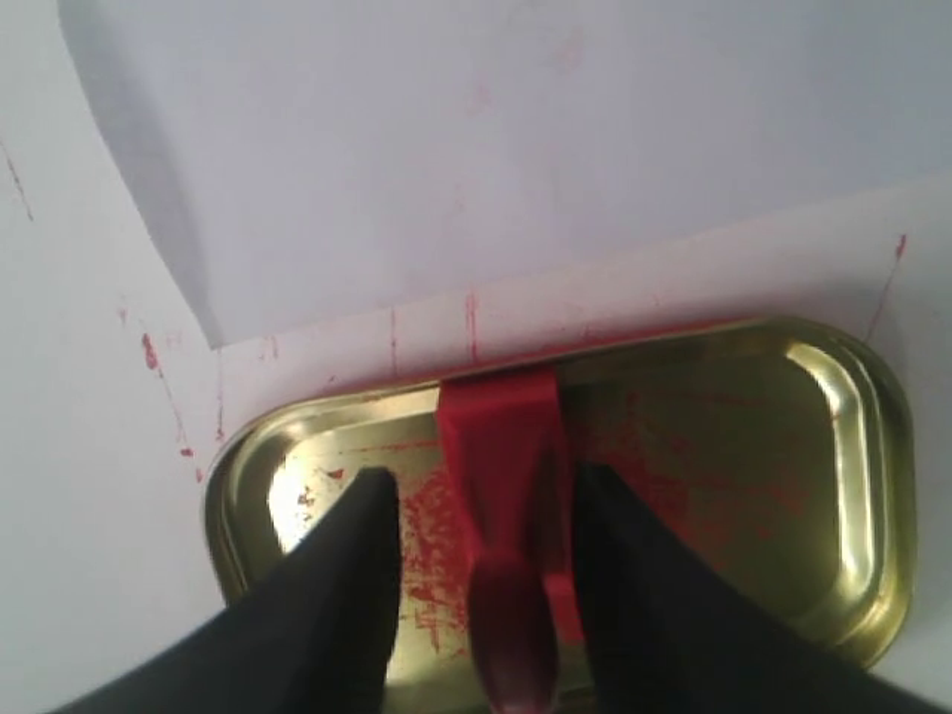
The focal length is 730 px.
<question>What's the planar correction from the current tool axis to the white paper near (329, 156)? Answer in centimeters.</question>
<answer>2.7 centimeters left / 5.4 centimeters up</answer>
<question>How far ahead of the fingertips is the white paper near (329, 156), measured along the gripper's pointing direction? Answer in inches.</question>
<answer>1.2 inches</answer>
